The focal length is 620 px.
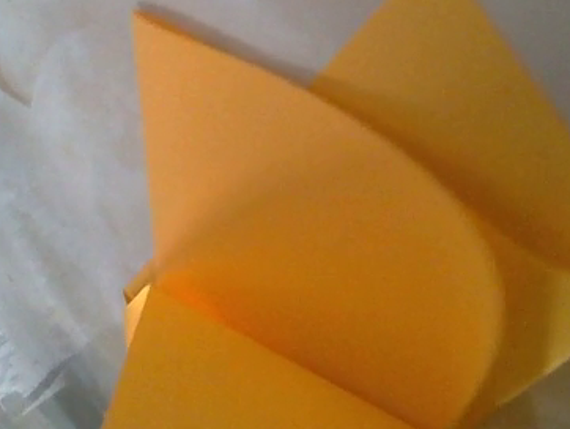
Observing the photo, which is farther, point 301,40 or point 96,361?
point 96,361

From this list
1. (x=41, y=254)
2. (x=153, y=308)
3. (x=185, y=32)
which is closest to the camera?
(x=185, y=32)

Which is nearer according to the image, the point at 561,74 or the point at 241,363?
the point at 561,74

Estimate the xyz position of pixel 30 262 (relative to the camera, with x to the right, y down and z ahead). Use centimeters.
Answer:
(-6.8, 1.3, 16.8)

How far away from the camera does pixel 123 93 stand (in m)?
0.093

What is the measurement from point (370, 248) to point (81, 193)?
0.240ft

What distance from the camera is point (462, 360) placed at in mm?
66

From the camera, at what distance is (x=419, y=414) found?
75mm

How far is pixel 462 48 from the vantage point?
50mm

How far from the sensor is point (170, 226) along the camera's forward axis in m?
0.095

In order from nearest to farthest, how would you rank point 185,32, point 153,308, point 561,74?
point 561,74 → point 185,32 → point 153,308

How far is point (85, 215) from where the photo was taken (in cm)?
12.6

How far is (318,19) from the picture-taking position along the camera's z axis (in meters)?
0.060

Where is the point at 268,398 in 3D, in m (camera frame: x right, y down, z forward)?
(-0.002, 0.024, 0.081)

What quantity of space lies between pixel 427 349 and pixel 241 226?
29 mm

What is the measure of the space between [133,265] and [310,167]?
0.062 m

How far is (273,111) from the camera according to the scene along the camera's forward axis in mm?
69

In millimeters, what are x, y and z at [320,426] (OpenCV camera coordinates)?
(4, 26, 77)

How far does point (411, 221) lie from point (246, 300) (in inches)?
1.34

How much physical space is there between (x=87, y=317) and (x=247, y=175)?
0.307 ft

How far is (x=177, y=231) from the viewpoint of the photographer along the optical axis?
94 millimetres

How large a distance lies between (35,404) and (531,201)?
0.803 feet

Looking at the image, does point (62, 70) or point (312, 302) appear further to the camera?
point (62, 70)
